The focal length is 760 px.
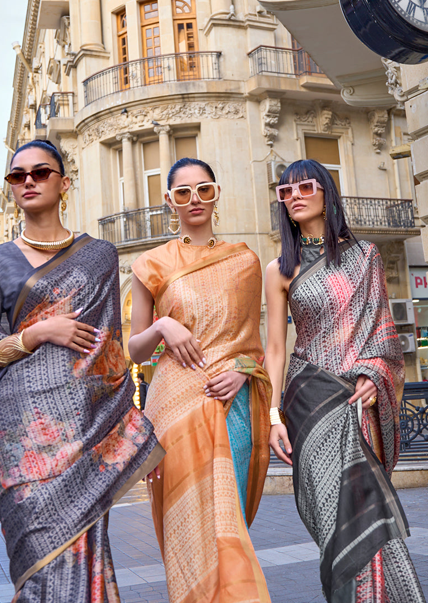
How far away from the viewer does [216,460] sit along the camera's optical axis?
9.62ft

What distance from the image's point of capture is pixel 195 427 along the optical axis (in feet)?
9.81

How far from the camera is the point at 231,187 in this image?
23962 mm

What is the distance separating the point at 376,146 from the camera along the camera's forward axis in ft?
85.6

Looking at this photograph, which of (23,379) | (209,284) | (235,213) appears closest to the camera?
(23,379)

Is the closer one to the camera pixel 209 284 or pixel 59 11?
pixel 209 284

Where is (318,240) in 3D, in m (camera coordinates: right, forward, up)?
(0.46, 3.37, 0.27)

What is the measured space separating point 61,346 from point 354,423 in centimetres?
120

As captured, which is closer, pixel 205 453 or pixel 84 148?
pixel 205 453

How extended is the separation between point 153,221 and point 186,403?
70.0ft

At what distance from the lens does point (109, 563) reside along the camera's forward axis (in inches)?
96.3

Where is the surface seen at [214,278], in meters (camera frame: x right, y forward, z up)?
(0.00, 3.25, 0.10)

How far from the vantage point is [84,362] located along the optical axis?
2.66 m

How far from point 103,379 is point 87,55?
2511 cm

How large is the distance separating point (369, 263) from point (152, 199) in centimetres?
2192

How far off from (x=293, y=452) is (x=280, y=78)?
2222 cm

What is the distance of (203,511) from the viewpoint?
2.88 meters

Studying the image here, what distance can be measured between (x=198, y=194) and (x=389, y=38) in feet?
14.9

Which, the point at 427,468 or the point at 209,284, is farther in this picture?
the point at 427,468

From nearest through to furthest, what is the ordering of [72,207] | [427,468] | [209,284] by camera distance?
[209,284] → [427,468] → [72,207]

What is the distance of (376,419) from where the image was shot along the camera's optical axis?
3.12 m

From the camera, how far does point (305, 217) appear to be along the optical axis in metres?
3.35

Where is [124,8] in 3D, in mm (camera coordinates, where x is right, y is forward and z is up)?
(-2970, 25740, 9706)
